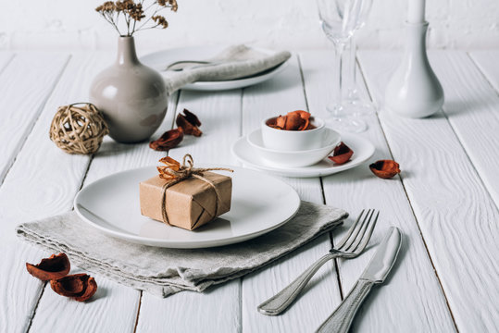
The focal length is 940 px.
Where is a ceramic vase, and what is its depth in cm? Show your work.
Pixel: (130, 95)
Endpoints: (119, 37), (137, 141)
Size in pixels = sqrt((137 - 119)^2 + (141 - 37)^2) = 106 px
Real size ≈ 12.6 cm
Depth = focal length * real size / size in pixels = 940 * 12.6 / 106 = 111.7 cm
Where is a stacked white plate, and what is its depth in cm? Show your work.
Pixel: (303, 158)
Endpoints: (234, 154), (373, 153)
Size in pixels = sqrt((373 - 234)^2 + (154 - 153)^2) = 139 px
Real size ≈ 15.4 cm
Depth = focal length * real size / size in pixels = 940 * 15.4 / 139 = 104.1 cm
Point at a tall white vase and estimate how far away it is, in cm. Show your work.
Pixel: (414, 79)
Endpoints: (413, 117), (417, 23)
Size in pixels = sqrt((417 - 413)^2 + (117 - 23)^2) = 94 px
Real size ≈ 12.2 cm
Depth = focal length * real size / size in pixels = 940 * 12.2 / 94 = 122.0 cm
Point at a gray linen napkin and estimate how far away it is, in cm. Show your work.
Pixel: (174, 260)
Endpoints: (18, 235), (346, 215)
Size in pixels = sqrt((346 - 18)^2 + (235 - 215)^2) = 329 px
Real size ≈ 29.7 cm
Depth = focal length * real size / size in pixels = 940 * 29.7 / 329 = 84.9 cm
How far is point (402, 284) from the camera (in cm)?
82.9
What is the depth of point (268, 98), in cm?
132.4
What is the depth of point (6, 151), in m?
1.119
